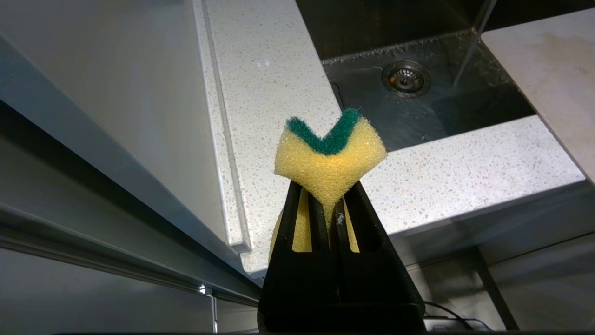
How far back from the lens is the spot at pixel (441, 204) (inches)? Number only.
14.0

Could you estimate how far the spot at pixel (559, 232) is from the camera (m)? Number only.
0.730

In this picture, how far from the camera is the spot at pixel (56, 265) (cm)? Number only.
14.5

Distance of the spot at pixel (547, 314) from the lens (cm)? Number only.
84.3

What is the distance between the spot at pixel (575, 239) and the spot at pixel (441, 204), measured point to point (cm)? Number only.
59.2

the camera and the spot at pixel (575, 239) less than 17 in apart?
Nope

